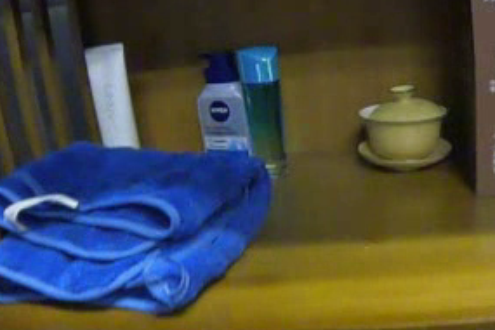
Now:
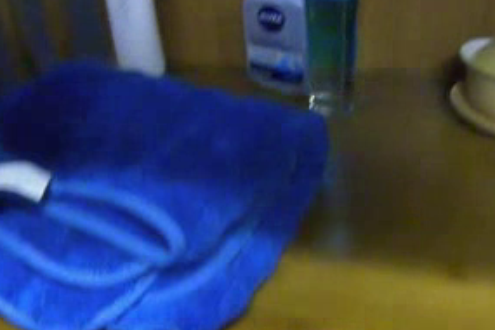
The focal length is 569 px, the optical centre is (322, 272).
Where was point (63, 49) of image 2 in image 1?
[66, 141]
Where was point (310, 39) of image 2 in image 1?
[249, 122]
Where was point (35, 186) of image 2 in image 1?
[69, 202]
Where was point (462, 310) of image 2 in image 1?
[383, 256]
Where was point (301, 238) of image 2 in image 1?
[259, 239]
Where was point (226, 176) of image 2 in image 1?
[203, 186]
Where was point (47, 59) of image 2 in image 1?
[57, 146]
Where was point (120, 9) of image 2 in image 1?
[107, 113]
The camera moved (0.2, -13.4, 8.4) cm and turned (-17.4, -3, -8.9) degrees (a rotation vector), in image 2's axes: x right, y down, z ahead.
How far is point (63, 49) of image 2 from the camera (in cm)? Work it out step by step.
Match in image 1: (66, 141)
Lens distortion: too large to triangulate
Depth by eye ≈ 35.0 cm
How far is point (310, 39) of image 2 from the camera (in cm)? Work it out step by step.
Match in image 1: (249, 122)
Lens distortion: too large to triangulate
Depth by eye ≈ 35.9 cm
